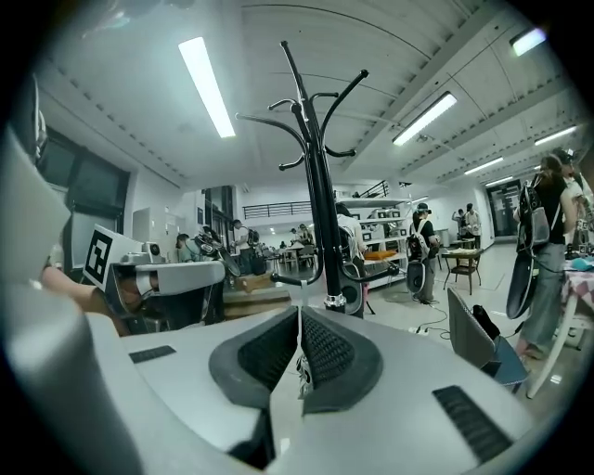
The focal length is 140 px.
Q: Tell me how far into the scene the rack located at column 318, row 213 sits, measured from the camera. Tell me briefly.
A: 0.32 metres or so.
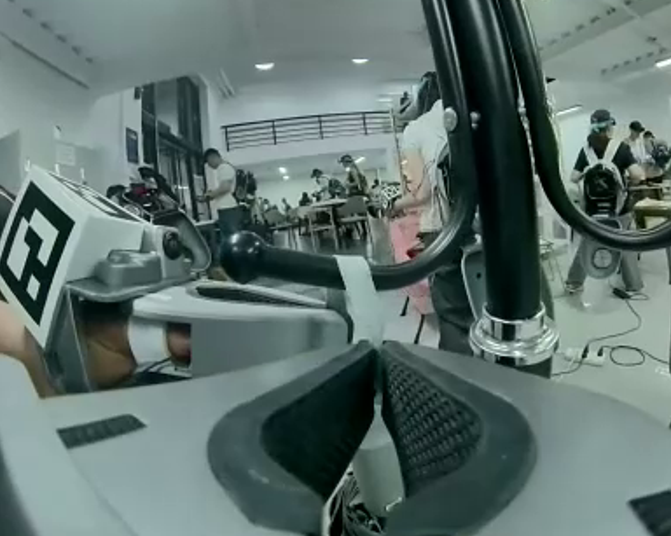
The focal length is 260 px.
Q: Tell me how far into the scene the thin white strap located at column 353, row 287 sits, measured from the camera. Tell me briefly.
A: 0.11 metres or so.
